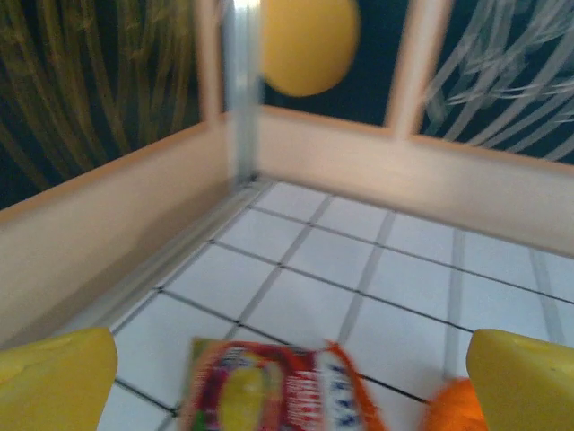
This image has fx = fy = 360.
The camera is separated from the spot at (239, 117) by 598 mm.
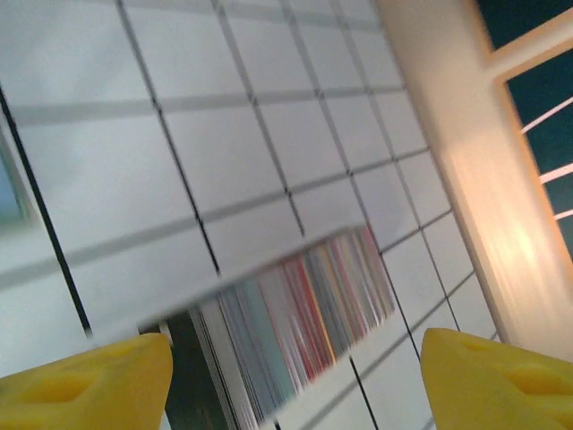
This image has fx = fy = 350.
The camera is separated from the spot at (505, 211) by 523 mm.
